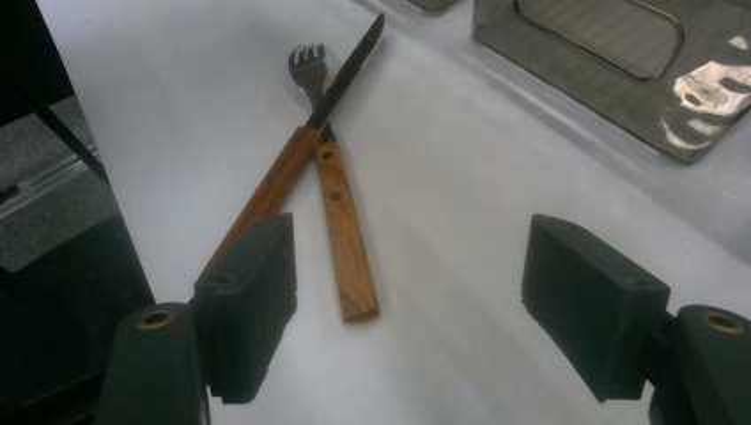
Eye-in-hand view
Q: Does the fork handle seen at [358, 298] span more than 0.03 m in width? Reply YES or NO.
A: NO
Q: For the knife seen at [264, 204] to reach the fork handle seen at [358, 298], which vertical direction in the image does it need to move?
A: down
